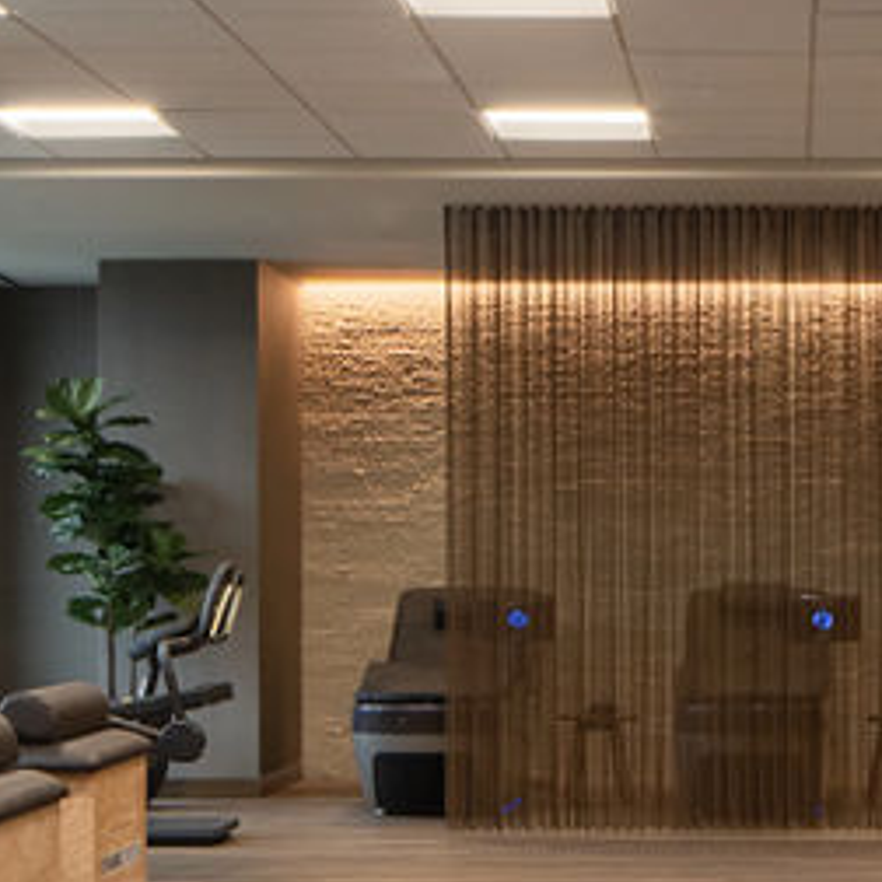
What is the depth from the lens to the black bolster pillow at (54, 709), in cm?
618.8
